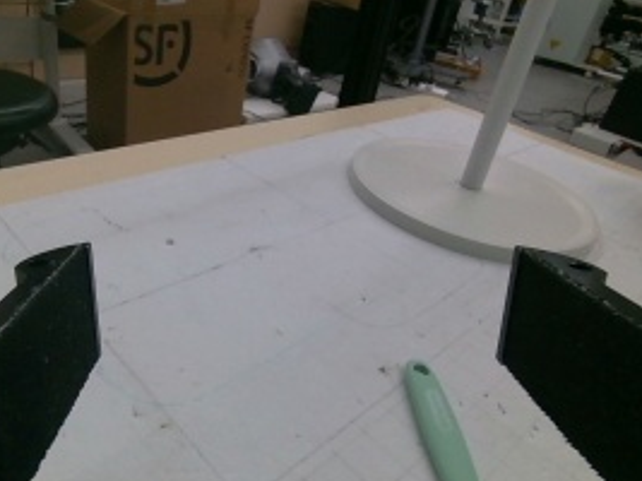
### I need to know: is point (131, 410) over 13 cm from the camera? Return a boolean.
True

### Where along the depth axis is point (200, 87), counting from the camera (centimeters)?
Roughly 181.0 cm.

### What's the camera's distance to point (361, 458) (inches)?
Roughly 8.7 in.

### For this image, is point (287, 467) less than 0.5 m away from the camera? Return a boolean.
True

